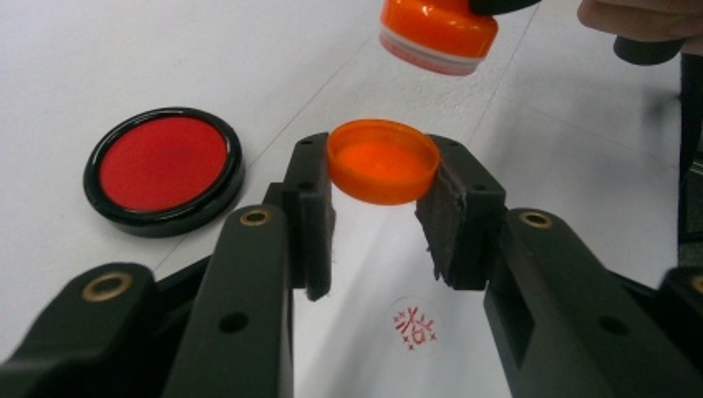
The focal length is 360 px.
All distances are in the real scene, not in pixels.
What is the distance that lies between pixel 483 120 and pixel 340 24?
0.124m

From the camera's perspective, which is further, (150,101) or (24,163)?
(150,101)

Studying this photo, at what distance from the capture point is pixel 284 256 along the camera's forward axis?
0.064 m

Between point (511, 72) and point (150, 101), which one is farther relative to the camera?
point (511, 72)

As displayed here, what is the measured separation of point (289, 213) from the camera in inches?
3.11

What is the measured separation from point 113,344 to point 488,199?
71 mm

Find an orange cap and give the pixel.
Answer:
[382,160]

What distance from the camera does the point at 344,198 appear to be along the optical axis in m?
0.173

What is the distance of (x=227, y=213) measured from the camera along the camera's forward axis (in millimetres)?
164

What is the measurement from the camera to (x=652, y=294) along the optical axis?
62 mm

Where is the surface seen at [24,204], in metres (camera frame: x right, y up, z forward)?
(-0.146, -0.003, 0.159)

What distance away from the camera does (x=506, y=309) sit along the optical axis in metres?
0.075

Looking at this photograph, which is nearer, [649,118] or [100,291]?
[100,291]

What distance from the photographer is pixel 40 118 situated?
18.8 centimetres

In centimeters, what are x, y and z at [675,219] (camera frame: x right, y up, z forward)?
(16.4, -1.1, 17.9)

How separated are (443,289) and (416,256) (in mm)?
18

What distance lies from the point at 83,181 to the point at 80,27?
14.5 centimetres

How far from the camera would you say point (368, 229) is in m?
0.164
